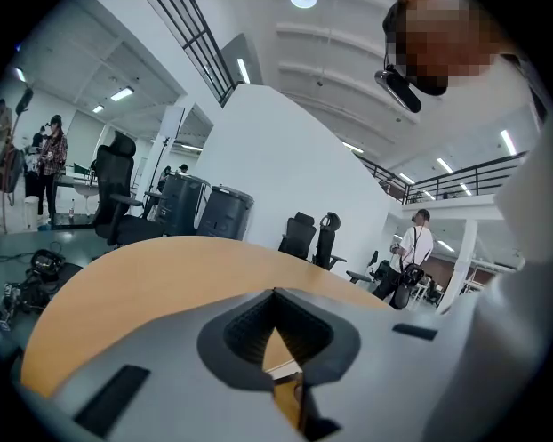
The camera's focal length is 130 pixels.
Compute the depth of pixel 284,188 in camera coordinates. Use feet. Number only.
=> 8.0
What's the camera's distance to pixel 340,172? Use feet. Number only.
=> 7.9
From where this photo was taken, how far away is pixel 238,103? Use feet. Number only.
=> 8.1
Compute the depth of pixel 316,164 in camera coordinates. Use feet. Number only.
=> 7.9
At what distance from the camera does pixel 248,124 appear? Use feet. Number only.
=> 8.0
